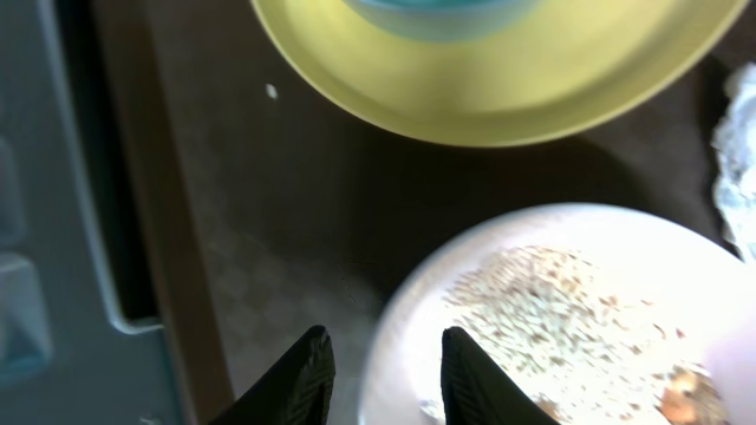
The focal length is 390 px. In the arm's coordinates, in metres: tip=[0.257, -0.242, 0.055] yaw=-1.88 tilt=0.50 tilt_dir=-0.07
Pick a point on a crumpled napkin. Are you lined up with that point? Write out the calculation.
Crumpled napkin: at (738, 154)
Spot straight below the gripper: (396, 301)
Offset right in the picture ≈ 0.114 m
Offset up in the picture ≈ 0.055 m
Picture right, in the arm's axes = (cos(yaw), sin(yaw)) = (cos(-1.88), sin(-1.88)) = (-0.304, -0.953)
Picture up, in the arm's axes = (-sin(yaw), cos(yaw)) = (0.953, -0.304)
Move = offset right × picture right + offset up × picture up = 0.114 × (-0.304, -0.953) + 0.055 × (0.953, -0.304) = (0.018, -0.125) m
Goal = tip + move = (0.257, -0.242) + (0.018, -0.125) = (0.275, -0.367) m
Length of the move = √(0.018² + (-0.125)²) = 0.126 m
Lined up (within 0.02 m)? 0.126 ≥ 0.02, so no
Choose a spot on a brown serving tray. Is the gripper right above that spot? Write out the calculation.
Brown serving tray: at (161, 213)
Spot straight below the gripper: (396, 301)
Offset right in the picture ≈ -0.101 m
Offset up in the picture ≈ 0.034 m
Picture right, in the arm's axes = (cos(yaw), sin(yaw)) = (cos(-1.88), sin(-1.88)) = (-0.304, -0.953)
Picture up, in the arm's axes = (-sin(yaw), cos(yaw)) = (0.953, -0.304)
Move = offset right × picture right + offset up × picture up = -0.101 × (-0.304, -0.953) + 0.034 × (0.953, -0.304) = (0.063, 0.086) m
Goal = tip + move = (0.257, -0.242) + (0.063, 0.086) = (0.320, -0.156) m
Length of the move = √(0.063² + 0.086²) = 0.107 m
Lined up (within 0.02 m)? 0.107 ≥ 0.02, so no
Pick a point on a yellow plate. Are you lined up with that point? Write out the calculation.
Yellow plate: at (496, 83)
Spot straight below the gripper: (396, 301)
Offset right in the picture ≈ 0.037 m
Offset up in the picture ≈ 0.084 m
Picture right, in the arm's axes = (cos(yaw), sin(yaw)) = (cos(-1.88), sin(-1.88)) = (-0.304, -0.953)
Picture up, in the arm's axes = (-sin(yaw), cos(yaw)) = (0.953, -0.304)
Move = offset right × picture right + offset up × picture up = 0.037 × (-0.304, -0.953) + 0.084 × (0.953, -0.304) = (0.069, -0.061) m
Goal = tip + move = (0.257, -0.242) + (0.069, -0.061) = (0.326, -0.303) m
Length of the move = √(0.069² + (-0.061)²) = 0.092 m
Lined up (within 0.02 m)? 0.092 ≥ 0.02, so no
